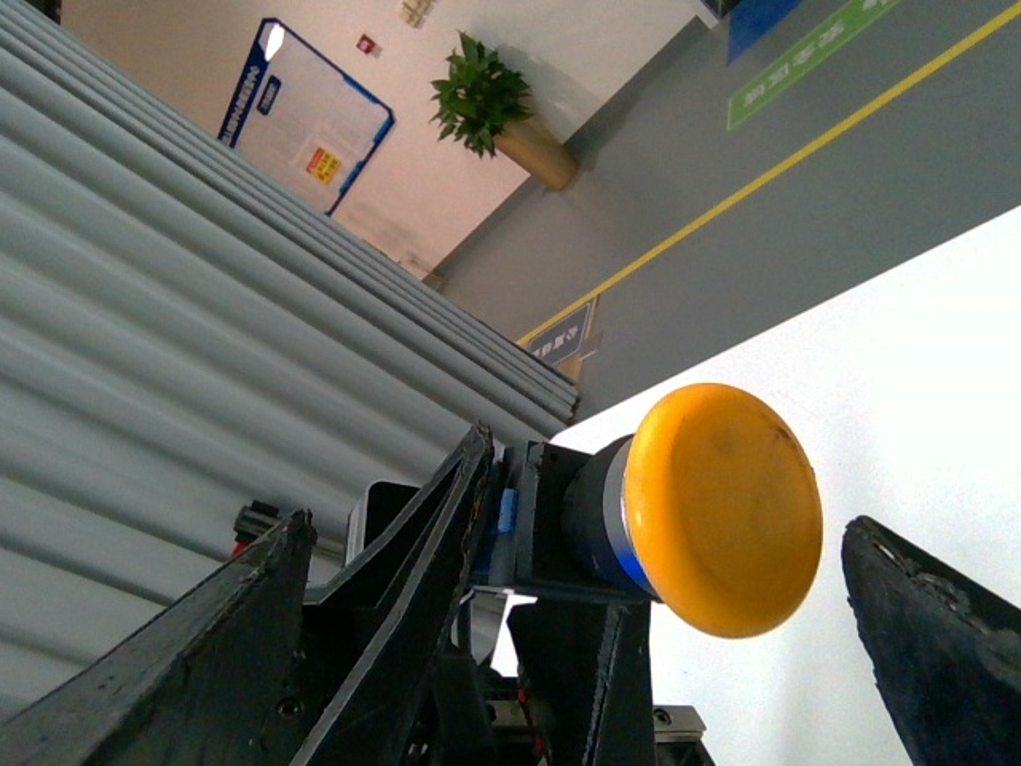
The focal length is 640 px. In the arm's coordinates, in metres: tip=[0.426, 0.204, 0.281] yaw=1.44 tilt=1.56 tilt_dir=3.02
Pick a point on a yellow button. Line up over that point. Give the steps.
Yellow button: at (726, 511)
Going straight down, the gripper lands at: (600, 555)
Gap right in the image ≈ 0.022 m
Gap up in the image ≈ -0.005 m, ignoring height (the point only appears above the landing spot because of the viewpoint)
Image right, in the arm's axes = (cos(yaw), sin(yaw)) = (cos(1.44), sin(1.44)) = (0.130, 0.991)
Image up, in the arm's axes = (-sin(yaw), cos(yaw)) = (-0.991, 0.130)
Move = gap right × image right + gap up × image up = 0.022 × (0.130, 0.991) + (-0.005) × (-0.991, 0.130) = (0.008, 0.021) m
Target = tip + move = (0.426, 0.204) + (0.008, 0.021) = (0.434, 0.225) m
Length of the move = √(0.008² + 0.021²) = 0.022 m
Already lined up (within 0.02 m)? 0.022 ≥ 0.02, so no
